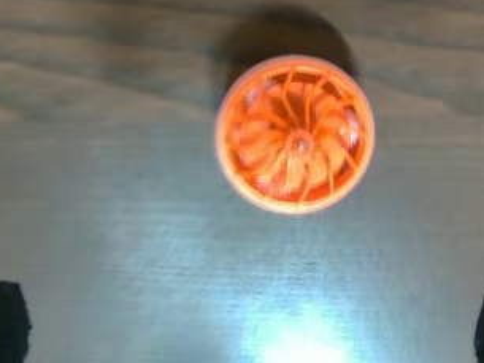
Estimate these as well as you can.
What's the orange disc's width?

My estimate is 5.1 cm.

